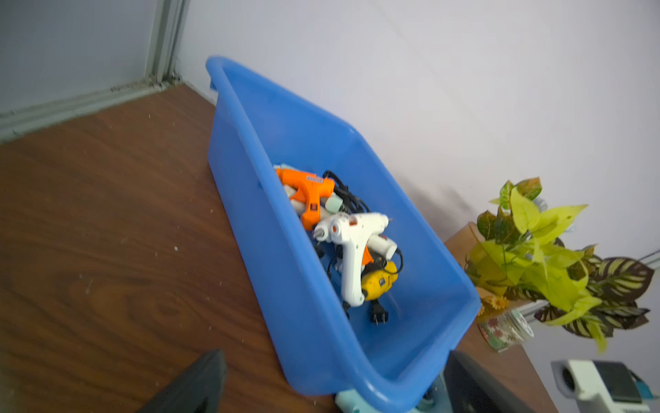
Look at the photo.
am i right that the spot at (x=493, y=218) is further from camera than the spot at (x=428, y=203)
no
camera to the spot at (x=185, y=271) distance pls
9.3 inches
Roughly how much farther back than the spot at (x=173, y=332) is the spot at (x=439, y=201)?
15.0 inches
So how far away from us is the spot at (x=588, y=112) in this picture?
17.2 inches
